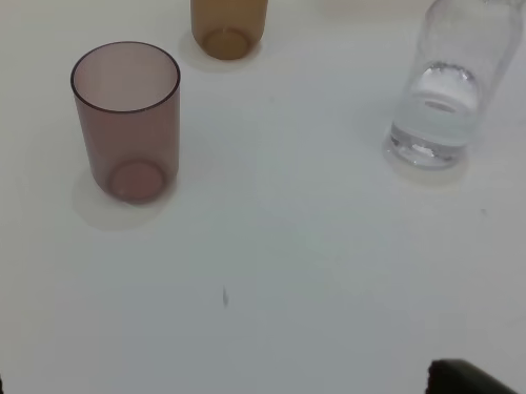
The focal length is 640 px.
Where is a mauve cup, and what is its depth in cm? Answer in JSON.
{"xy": [127, 121], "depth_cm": 37.6}
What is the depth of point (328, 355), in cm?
36.6
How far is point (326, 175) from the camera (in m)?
0.457
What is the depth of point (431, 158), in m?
0.461
